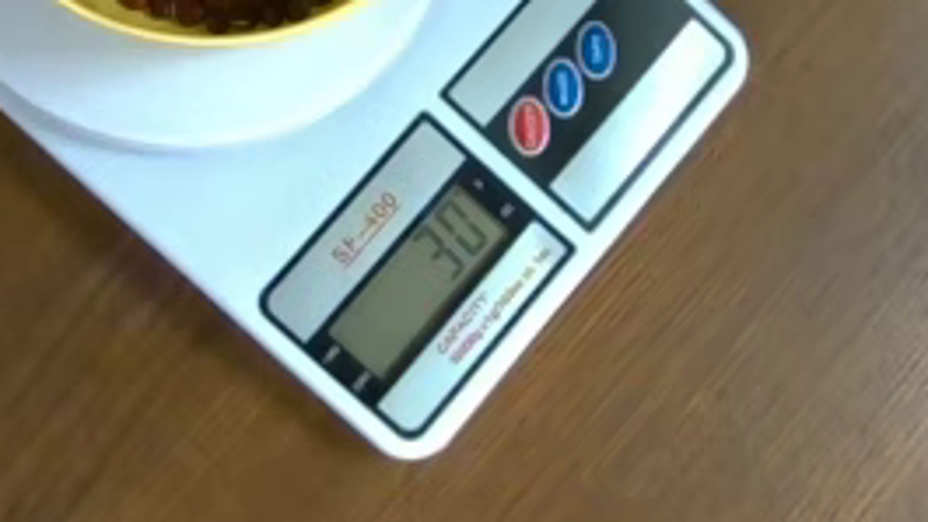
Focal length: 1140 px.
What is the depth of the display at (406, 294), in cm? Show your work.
Physical size ≈ 5.2 cm
Edge pixels: (353, 357), (481, 208)
Size in pixels = √((481 - 353)² + (357 - 208)²) = 196 px
Distance = focal length · physical size / size in pixels = 1140 · 5.2 / 196 = 30.2 cm
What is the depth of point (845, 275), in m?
0.330
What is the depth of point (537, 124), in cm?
31.2
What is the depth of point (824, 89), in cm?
34.0
